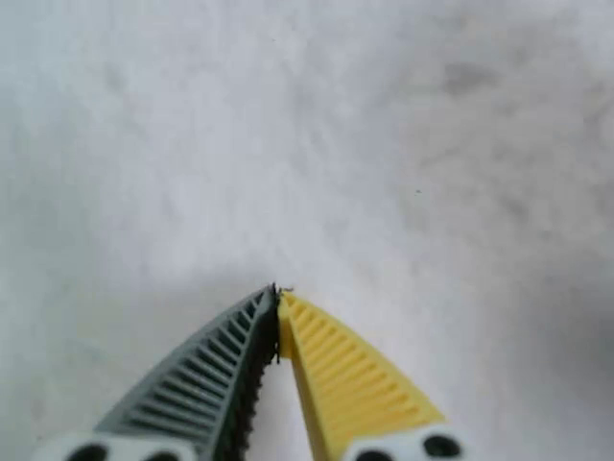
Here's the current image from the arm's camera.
Guess how far the surface at x=244, y=95 is from the lens.
[A] 15.0 cm [B] 10.2 cm
A
From the camera, how far is the surface at x=570, y=82?
[A] 1.7 cm [B] 6.9 cm [C] 13.8 cm [D] 3.4 cm
C
Give the depth of the surface at x=308, y=163 relative to the camera.
[A] 6.7 cm [B] 14.4 cm [C] 3.1 cm
B
Am I right that the surface at x=342, y=348 is closer to the camera than the surface at x=469, y=267, or not?
[A] No [B] Yes
B
What depth would a depth sensor at the camera report for the surface at x=394, y=188?
[A] 21.0 cm [B] 14.0 cm
B
